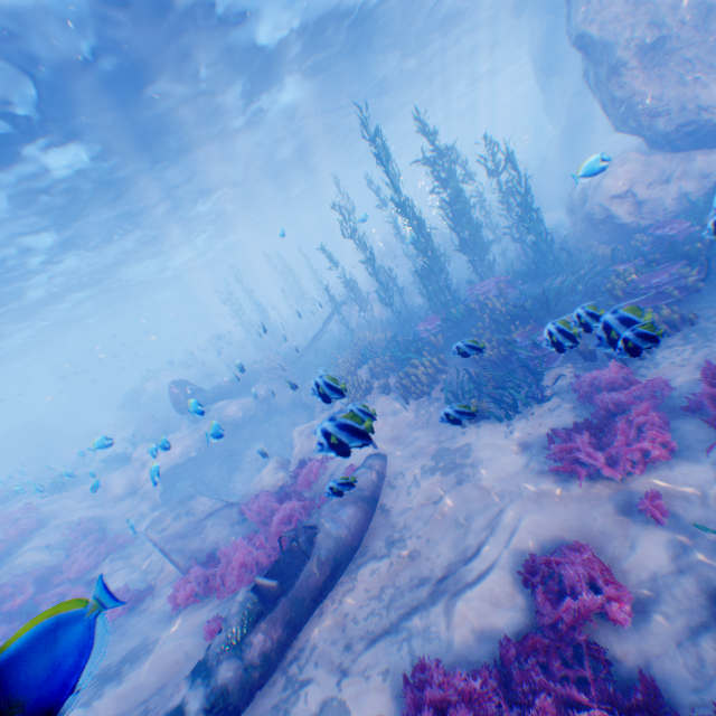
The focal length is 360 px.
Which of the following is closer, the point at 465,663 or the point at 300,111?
the point at 465,663

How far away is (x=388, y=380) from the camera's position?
12906 millimetres

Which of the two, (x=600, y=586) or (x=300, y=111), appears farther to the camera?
(x=300, y=111)

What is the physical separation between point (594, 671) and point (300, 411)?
664 inches

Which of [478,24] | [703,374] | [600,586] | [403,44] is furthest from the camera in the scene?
[478,24]

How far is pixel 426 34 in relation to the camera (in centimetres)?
1927

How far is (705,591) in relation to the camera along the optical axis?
13.3ft

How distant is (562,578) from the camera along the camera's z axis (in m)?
4.65

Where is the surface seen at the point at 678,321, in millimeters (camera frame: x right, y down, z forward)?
(6641, -753, 7418)

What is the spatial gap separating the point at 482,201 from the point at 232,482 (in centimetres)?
1887

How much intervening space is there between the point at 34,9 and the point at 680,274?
15.5 m

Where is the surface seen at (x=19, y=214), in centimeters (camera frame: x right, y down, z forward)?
(-1409, -599, 1491)

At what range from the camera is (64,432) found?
48.2 metres

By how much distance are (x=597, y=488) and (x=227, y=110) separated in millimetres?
19132

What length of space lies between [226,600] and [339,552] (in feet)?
8.83

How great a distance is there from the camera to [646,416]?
232 inches

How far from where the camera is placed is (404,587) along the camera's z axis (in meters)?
5.86

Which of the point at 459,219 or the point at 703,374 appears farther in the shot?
the point at 459,219

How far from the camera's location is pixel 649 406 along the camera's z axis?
6.29m

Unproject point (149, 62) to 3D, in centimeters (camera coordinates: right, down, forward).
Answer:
(-638, -905, 1095)

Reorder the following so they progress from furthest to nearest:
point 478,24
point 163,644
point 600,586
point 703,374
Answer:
point 478,24, point 163,644, point 703,374, point 600,586

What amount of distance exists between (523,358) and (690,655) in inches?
245

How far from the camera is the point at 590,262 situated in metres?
11.9
